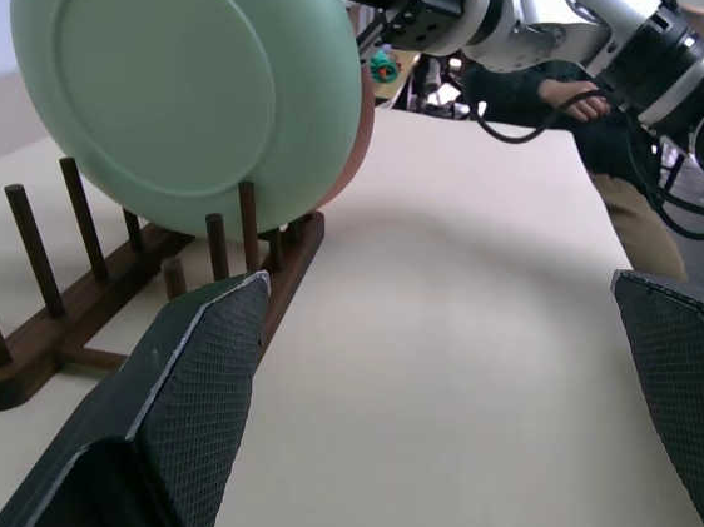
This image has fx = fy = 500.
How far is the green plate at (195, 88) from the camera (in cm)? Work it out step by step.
Physical size: about 16.8 cm
Endpoints: (28, 88), (360, 88)
Apparent size = 360 - 28 = 332 px
Distance = focal length * physical size / apparent size = 500 * 16.8 / 332 = 25.3 cm
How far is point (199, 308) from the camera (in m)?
0.07
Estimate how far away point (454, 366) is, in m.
0.29
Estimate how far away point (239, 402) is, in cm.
8.4
